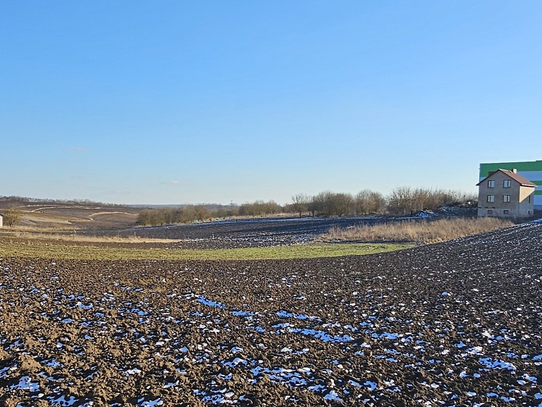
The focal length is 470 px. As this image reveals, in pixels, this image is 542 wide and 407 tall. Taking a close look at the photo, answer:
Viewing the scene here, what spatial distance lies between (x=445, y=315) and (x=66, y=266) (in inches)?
543

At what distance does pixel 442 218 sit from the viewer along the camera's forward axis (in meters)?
60.2

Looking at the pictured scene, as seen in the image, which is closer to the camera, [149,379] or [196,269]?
[149,379]

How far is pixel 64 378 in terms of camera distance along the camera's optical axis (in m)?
6.31

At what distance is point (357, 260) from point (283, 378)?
16.7 meters

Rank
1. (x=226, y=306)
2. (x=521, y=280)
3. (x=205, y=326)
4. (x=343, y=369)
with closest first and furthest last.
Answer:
(x=343, y=369)
(x=205, y=326)
(x=226, y=306)
(x=521, y=280)

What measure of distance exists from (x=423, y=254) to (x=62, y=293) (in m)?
18.5

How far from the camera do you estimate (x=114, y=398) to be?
18.9ft

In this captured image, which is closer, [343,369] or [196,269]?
[343,369]

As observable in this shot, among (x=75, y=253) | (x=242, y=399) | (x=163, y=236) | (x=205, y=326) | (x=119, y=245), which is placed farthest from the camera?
(x=163, y=236)

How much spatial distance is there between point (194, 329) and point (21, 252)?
18.1m

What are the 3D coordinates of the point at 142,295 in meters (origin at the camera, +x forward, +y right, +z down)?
(12.41, -3.43, 2.49)

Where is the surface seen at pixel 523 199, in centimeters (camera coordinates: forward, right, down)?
(6535, 3409, -27)

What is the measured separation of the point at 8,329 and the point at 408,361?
7036 millimetres

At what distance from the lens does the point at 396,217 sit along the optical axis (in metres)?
70.2

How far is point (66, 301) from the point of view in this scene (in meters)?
11.1

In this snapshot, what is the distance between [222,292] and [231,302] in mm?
1434

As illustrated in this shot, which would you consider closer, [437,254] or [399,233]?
[437,254]

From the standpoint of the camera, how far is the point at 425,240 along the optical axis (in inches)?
1400

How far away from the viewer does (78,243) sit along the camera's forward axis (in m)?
32.7

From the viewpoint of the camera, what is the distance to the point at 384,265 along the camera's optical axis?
2043cm

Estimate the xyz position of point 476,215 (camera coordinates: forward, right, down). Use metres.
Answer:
(68.19, 29.06, 1.85)

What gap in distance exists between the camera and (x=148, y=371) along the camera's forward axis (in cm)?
672
